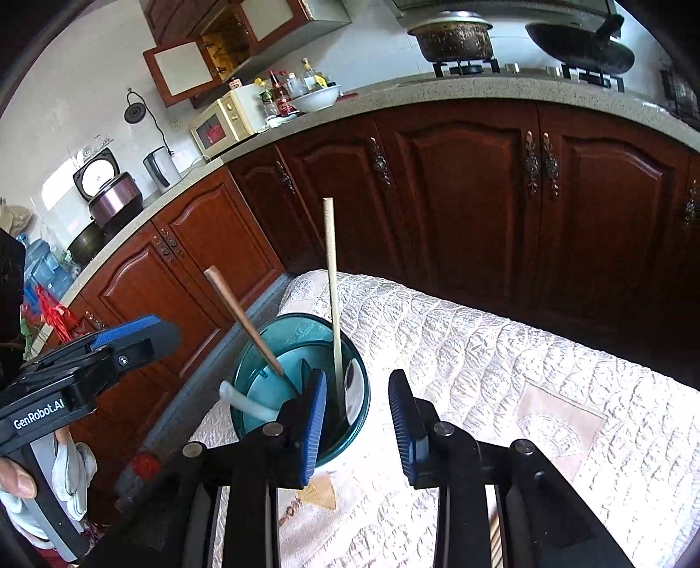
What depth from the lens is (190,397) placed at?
1149 mm

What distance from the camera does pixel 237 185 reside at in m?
1.084

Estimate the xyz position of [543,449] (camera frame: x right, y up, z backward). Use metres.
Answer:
(0.188, -0.137, -0.191)

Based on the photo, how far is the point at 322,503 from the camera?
0.762 ft

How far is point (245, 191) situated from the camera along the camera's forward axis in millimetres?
1091

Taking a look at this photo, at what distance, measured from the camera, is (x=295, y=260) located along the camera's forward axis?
4.382ft

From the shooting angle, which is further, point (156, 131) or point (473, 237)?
point (156, 131)

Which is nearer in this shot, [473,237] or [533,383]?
[533,383]

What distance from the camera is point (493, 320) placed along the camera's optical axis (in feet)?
0.855

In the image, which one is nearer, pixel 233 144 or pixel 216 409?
pixel 216 409

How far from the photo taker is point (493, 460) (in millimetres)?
69

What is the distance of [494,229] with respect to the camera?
628 mm

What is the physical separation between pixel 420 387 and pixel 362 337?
3.71 inches

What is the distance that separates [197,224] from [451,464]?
1.251 meters

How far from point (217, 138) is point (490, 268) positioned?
1.478 m

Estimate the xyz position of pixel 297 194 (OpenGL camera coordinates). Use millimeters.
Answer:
(-209, 441, -940)

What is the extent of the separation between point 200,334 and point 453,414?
4.042ft

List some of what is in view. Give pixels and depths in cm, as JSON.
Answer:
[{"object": "white handle", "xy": [245, 402], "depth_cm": 20.5}, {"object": "long pale stick", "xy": [331, 280], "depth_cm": 18.4}, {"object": "metal spoon", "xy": [352, 389], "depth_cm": 17.8}, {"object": "teal cup", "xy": [245, 371], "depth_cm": 22.6}]
